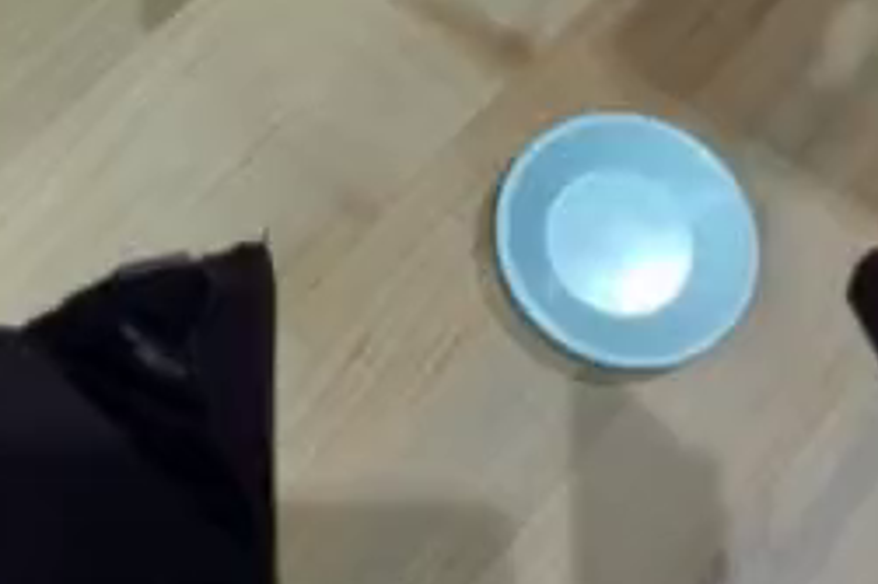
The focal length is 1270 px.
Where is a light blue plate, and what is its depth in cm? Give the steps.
Location: (624, 211)
Edges: (494, 241), (757, 241)
Span in the image = 757 - 494 = 263 px
Real span ~ 8.0 cm
Distance from the camera = focal length * real span / span in the image = 1270 * 8.0 / 263 = 38.6 cm
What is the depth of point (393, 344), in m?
0.374
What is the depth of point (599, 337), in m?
0.370
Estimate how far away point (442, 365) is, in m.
0.373
